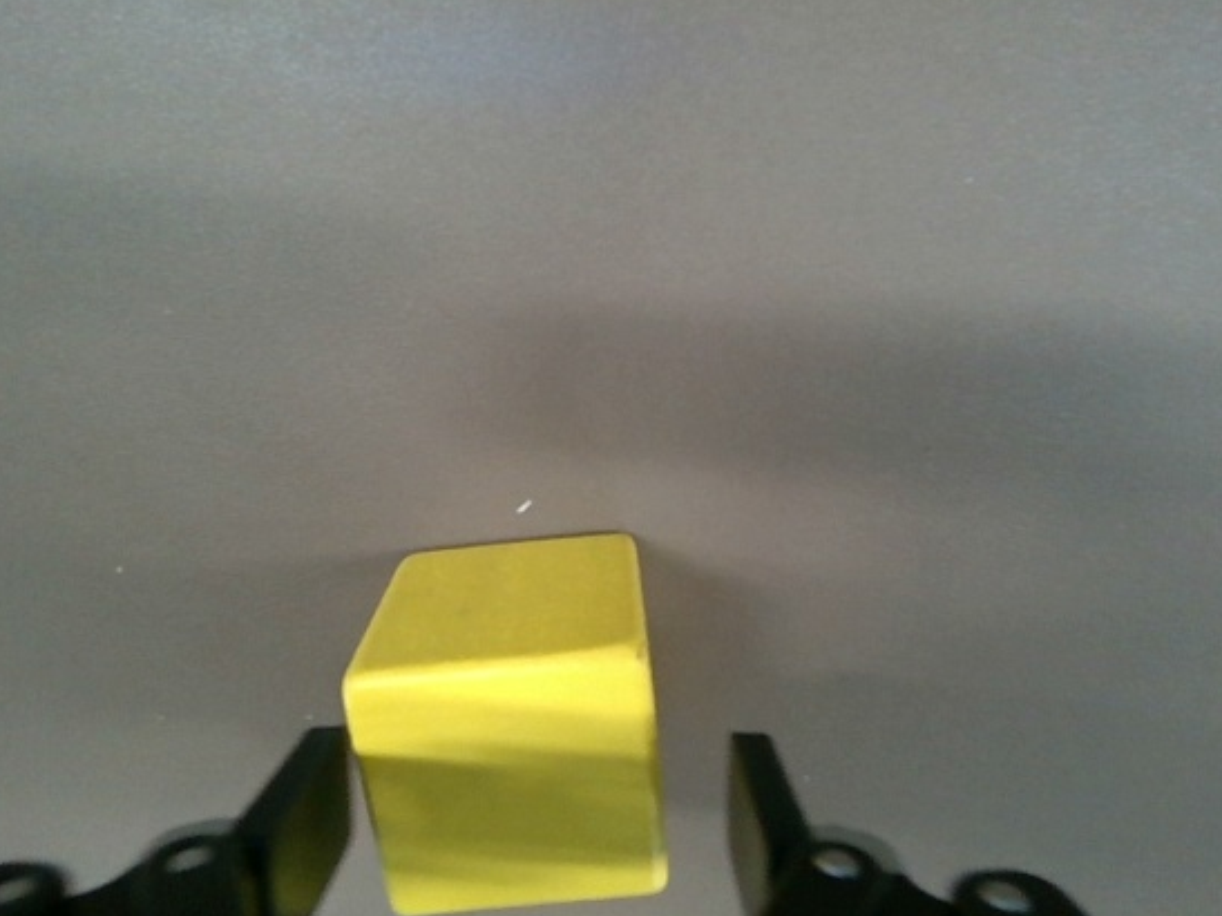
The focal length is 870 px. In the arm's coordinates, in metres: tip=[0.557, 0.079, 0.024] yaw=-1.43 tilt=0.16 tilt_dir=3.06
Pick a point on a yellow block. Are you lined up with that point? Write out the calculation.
Yellow block: pixel (510, 722)
Going straight down, the gripper lands at: (545, 771)
Gap right in the image ≈ -0.004 m
Gap up in the image ≈ 0.023 m
Image right, in the arm's axes = (cos(yaw), sin(yaw)) = (cos(-1.43), sin(-1.43)) = (0.140, -0.990)
Image up, in the arm's axes = (-sin(yaw), cos(yaw)) = (0.990, 0.140)
Move = gap right * image right + gap up * image up = -0.004 * (0.140, -0.990) + 0.023 * (0.990, 0.140) = (0.022, 0.007) m
New position = tip + move = (0.557, 0.079) + (0.022, 0.007) = (0.579, 0.086) m
Distance to move = sqrt(0.022^2 + 0.007^2) = 0.023 m
Lined up (within 0.02 m)? 0.023 >= 0.02, so no
